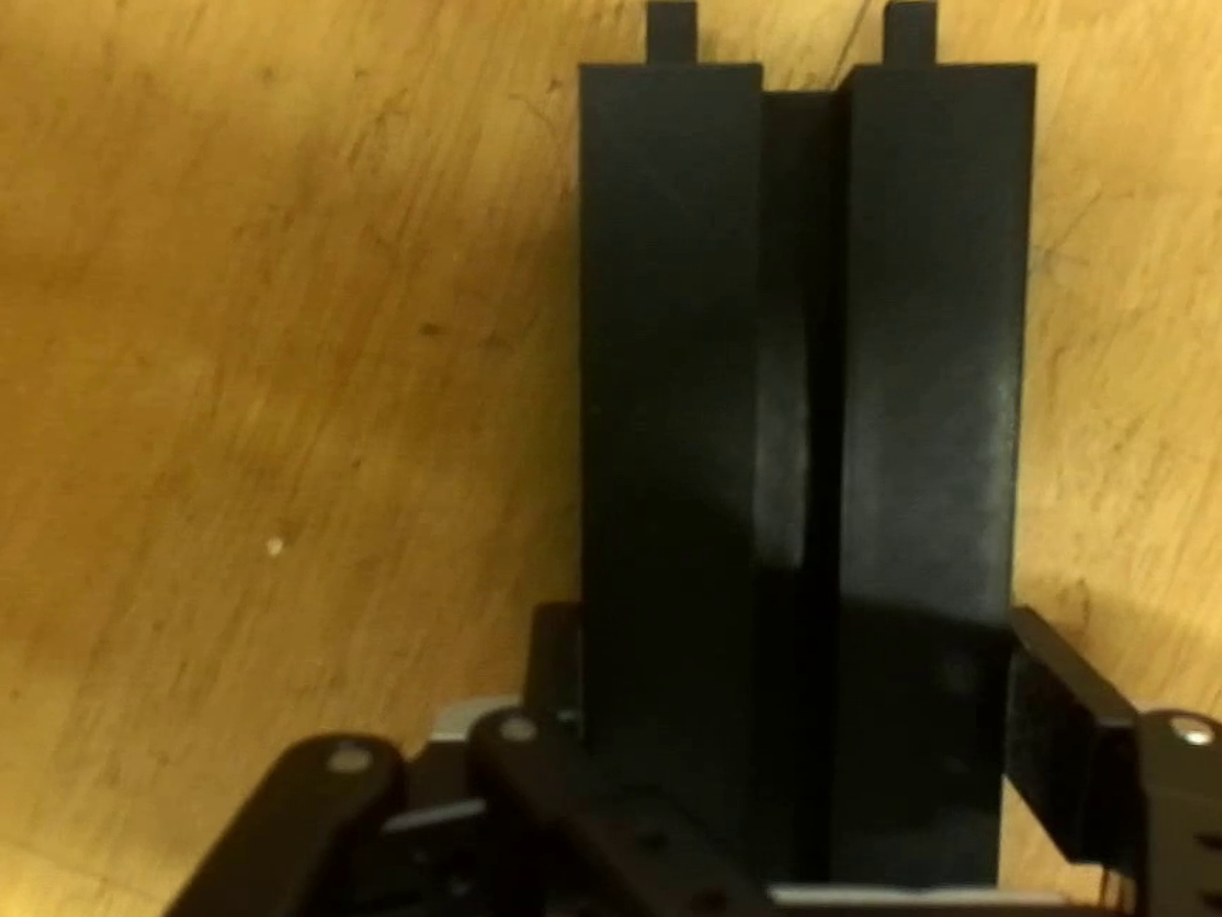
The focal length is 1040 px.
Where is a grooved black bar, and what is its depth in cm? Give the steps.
Pixel: (939, 118)
Edges: (843, 472), (1015, 475)
Span in the image = √((1015 − 843)² + (475 − 472)²) = 172 px
Actual span ≈ 2.5 cm
Depth = focal length × actual span ÷ span in the image = 1040 × 2.5 ÷ 172 = 15.1 cm
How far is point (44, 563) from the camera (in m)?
0.17
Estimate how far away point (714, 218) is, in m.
0.14
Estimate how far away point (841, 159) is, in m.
0.15
